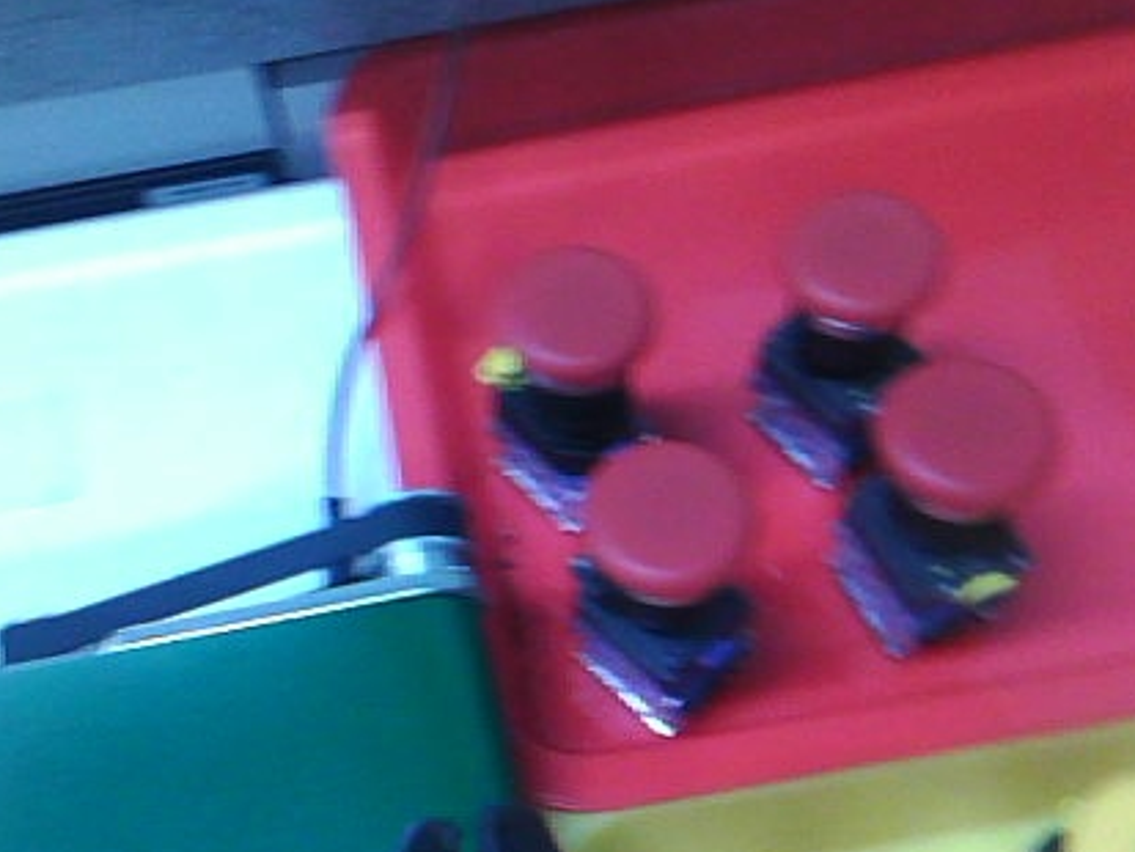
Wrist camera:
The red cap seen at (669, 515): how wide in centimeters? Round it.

around 3cm

